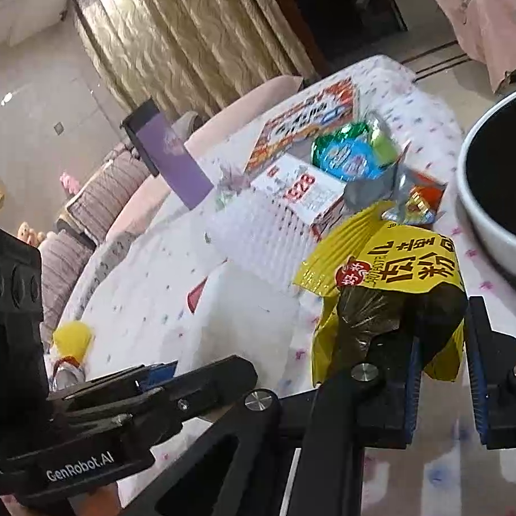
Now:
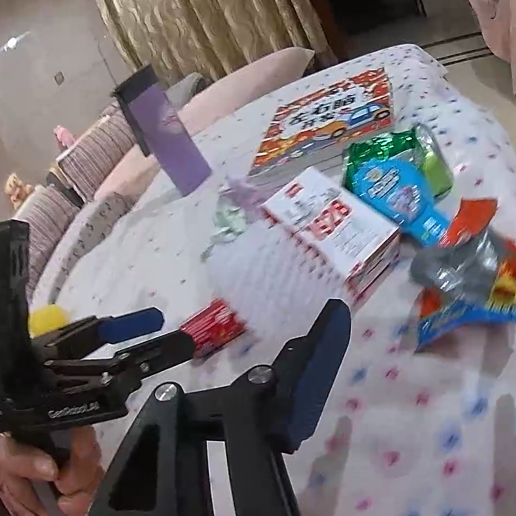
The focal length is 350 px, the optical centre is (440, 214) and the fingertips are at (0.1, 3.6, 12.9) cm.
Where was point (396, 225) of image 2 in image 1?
[348, 185]
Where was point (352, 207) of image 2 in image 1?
[316, 177]
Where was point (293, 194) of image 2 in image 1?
[272, 174]
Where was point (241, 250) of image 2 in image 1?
[232, 217]
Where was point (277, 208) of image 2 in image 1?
[261, 185]
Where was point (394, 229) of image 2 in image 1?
[346, 187]
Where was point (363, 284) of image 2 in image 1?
[324, 228]
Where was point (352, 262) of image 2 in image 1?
[315, 214]
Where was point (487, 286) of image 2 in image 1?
[404, 207]
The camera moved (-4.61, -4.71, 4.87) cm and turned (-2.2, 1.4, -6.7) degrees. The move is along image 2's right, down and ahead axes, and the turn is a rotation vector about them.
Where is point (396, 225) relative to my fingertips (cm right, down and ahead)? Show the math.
Same point in image 1: (348, 185)
Lens distortion: small
With the camera's turn undone = (348, 185) rotated by (2.2, -1.4, 6.7) degrees = (343, 160)
Disparity in y = 160 - 225 = -65 px
Pixels from centre = 160 - 214 = -54 px
Depth = (focal length · move down - pixels from centre · move ahead) / disparity = (350 · (-4.71) - (-54) · 4.87) / (-65) = (-1648.5 - (-262.98)) / (-65) = -1385.52 / (-65) = 21.3 cm
Right of the camera = (x - centre x) · depth / focal length = (396 - 440) · 21.3 / 350 = -2.7 cm
Down from the camera = (y - centre y) · depth / focal length = (225 - 214) · 21.3 / 350 = 0.7 cm
From the fingertips = (right, down, depth) - fingertips = (-2.7, 0.7, 21.3) - (0.1, 3.6, 12.9) = (-2.8, -2.9, 8.4) cm
Between the fingers? no
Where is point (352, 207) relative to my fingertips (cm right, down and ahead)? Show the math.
Same point in image 1: (316, 177)
Lens distortion: small
With the camera's turn undone = (316, 177) rotated by (2.2, -1.4, 6.7) degrees = (312, 148)
Disparity in y = 148 - 207 = -59 px
Pixels from centre = 148 - 214 = -66 px
Depth = (focal length · move down - pixels from centre · move ahead) / disparity = (350 · (-4.71) - (-66) · 4.87) / (-59) = (-1648.5 - (-321.42)) / (-59) = -1327.08 / (-59) = 22.5 cm
Right of the camera ≈ -5.8 cm
Down from the camera ≈ -0.5 cm
From the fingertips = (right, down, depth) - fingertips = (-5.8, -0.5, 22.5) - (0.1, 3.6, 12.9) = (-5.9, -4.1, 9.6) cm
Between the fingers? no
